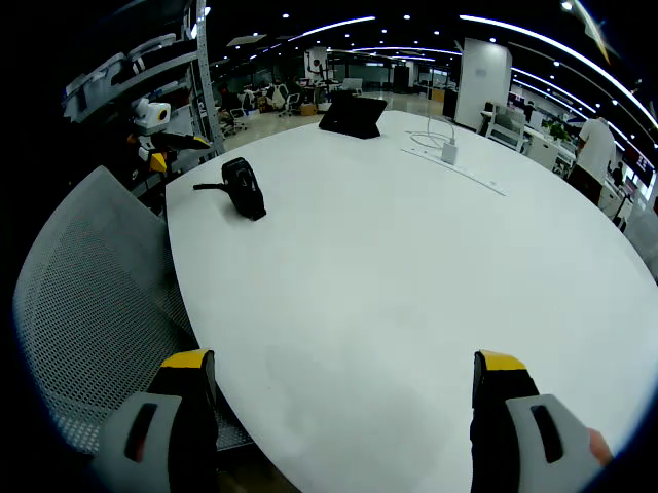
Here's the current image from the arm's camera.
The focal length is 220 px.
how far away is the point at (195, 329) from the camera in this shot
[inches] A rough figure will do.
I'd say 8 inches.
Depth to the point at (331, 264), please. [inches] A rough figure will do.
10 inches or so.
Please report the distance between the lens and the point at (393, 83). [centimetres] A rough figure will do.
About 495 centimetres.
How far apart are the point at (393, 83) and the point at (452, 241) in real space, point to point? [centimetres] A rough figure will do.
My estimate is 704 centimetres.
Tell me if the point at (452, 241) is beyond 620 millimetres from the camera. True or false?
False.
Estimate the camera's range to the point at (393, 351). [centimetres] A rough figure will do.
18 centimetres or so.
